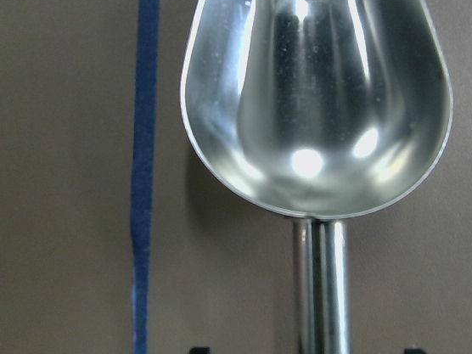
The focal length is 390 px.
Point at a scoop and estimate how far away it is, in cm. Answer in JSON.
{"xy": [317, 98], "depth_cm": 17.4}
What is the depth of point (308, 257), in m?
0.173
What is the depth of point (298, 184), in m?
0.161
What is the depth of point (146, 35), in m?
0.187
